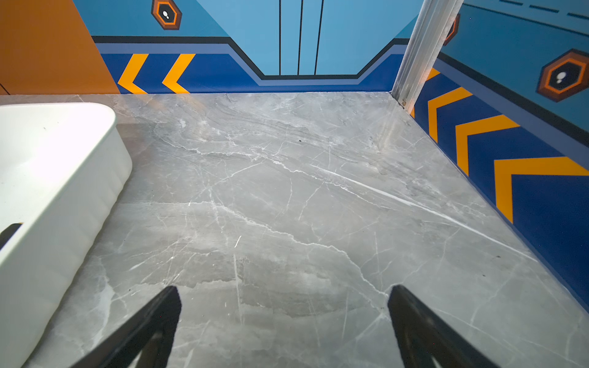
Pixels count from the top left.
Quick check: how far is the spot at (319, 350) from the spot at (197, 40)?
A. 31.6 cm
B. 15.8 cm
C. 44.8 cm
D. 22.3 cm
C. 44.8 cm
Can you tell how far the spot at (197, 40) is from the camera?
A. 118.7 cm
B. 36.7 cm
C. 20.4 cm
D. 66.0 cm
B. 36.7 cm
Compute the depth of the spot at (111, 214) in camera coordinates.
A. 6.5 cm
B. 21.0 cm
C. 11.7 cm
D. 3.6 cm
B. 21.0 cm
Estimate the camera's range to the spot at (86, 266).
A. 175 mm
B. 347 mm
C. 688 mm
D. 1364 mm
A. 175 mm
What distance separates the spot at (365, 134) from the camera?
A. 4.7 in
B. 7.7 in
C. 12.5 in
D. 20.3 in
C. 12.5 in
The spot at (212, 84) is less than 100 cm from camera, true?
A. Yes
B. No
A. Yes
